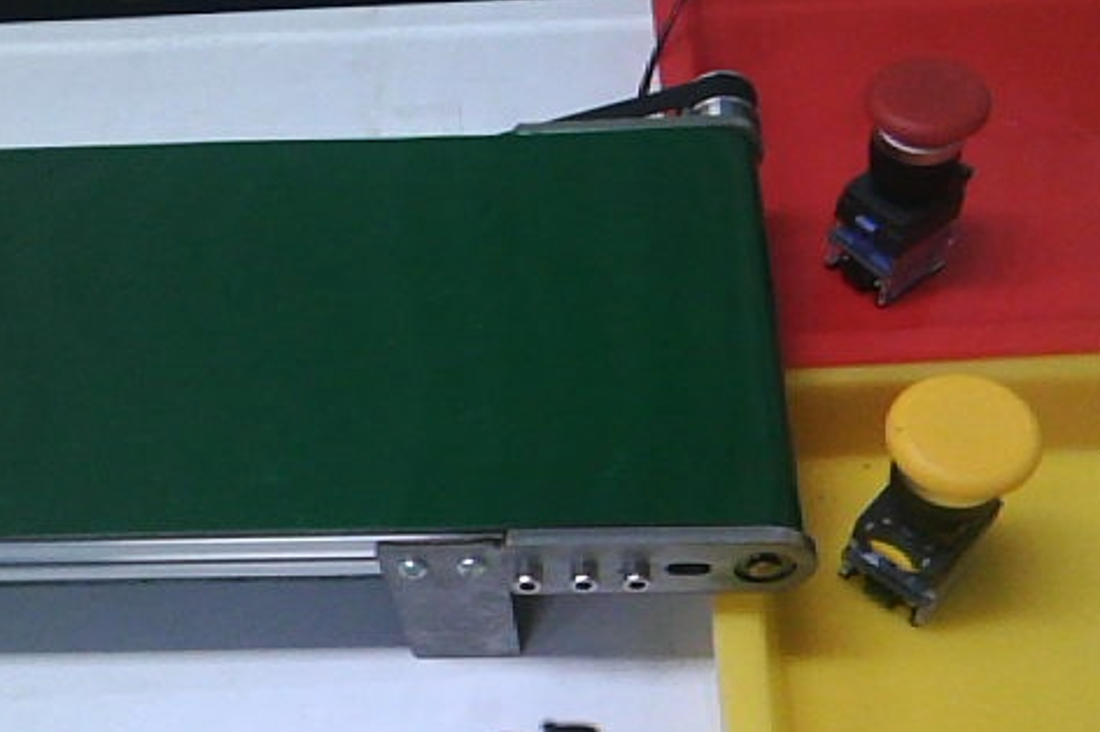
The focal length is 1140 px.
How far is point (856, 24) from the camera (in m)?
0.499
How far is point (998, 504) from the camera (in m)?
0.312
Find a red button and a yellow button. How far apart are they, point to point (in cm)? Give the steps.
Red button: at (928, 103), depth ≈ 36.0 cm
Yellow button: at (961, 432), depth ≈ 29.4 cm
Offset in the image plane ≈ 10.7 cm
Depth offset = 36.0 - 29.4 = 6.6 cm
Distance = √(offset in the image plane² + depth offset²) = √(10.7² + 6.6²) = 12.6 cm
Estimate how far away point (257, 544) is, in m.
0.300
